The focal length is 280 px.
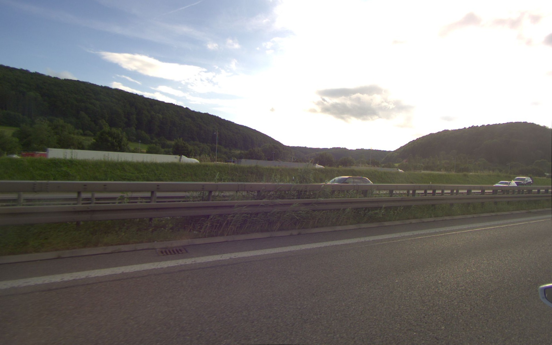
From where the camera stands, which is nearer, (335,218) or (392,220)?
(335,218)

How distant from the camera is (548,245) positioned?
6.53 meters

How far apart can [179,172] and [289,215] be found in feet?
70.7

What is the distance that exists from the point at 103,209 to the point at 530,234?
10564 mm

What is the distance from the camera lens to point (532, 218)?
36.0 ft

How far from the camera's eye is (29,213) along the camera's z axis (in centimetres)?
500

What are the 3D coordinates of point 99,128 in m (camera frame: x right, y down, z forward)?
(-38.74, -9.66, 61.45)

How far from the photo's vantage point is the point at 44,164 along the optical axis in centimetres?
2212

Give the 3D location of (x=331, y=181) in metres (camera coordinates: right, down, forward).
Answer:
(1.85, 0.24, 9.70)

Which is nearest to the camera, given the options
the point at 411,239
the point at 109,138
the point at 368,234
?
the point at 411,239

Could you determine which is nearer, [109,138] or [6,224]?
[6,224]

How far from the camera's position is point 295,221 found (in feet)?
25.3

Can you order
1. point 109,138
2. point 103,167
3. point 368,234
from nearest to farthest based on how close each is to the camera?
point 368,234 < point 103,167 < point 109,138

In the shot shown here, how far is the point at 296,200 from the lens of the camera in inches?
307

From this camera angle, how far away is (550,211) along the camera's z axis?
13273 millimetres

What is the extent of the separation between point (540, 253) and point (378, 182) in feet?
15.0

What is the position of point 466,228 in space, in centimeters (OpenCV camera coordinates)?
(560, 153, 842)

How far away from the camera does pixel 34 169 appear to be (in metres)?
21.2

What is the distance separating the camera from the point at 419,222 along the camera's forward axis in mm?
9066

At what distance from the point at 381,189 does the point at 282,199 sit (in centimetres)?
461

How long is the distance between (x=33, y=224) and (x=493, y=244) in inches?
375

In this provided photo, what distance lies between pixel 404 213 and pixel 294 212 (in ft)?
15.5
